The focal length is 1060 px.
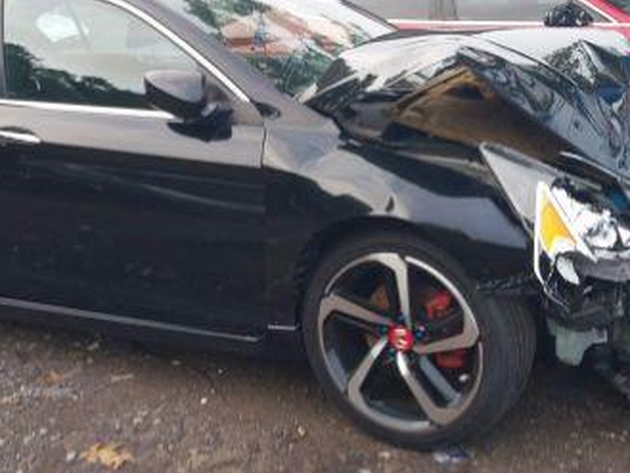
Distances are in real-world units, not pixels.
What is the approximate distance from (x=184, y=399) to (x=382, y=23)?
2.05 m

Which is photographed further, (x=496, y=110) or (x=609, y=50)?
(x=609, y=50)

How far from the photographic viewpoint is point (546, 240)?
3237 millimetres

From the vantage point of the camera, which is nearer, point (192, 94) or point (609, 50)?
point (192, 94)

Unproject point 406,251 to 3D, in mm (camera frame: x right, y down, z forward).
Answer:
(293, 48, 3433)

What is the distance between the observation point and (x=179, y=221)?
3805 millimetres

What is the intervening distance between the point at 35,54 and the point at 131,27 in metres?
0.46

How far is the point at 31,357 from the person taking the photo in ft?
14.8

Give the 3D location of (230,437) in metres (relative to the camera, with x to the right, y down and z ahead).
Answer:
(-0.30, 0.71, 3.78)

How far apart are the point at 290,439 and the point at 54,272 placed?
115 cm

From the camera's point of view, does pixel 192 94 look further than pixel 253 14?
No

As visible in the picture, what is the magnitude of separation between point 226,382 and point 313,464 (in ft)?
2.45

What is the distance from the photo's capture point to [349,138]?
360 centimetres

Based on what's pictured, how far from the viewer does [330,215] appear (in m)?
3.53

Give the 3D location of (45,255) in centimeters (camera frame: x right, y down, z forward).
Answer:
(-105, 8, 409)

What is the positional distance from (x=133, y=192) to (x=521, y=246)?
143cm

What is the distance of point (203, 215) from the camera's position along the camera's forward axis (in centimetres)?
376

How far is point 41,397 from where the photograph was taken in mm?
4125

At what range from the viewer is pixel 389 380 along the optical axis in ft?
12.5

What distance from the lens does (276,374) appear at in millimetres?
4254

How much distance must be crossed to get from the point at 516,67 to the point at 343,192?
31.7 inches
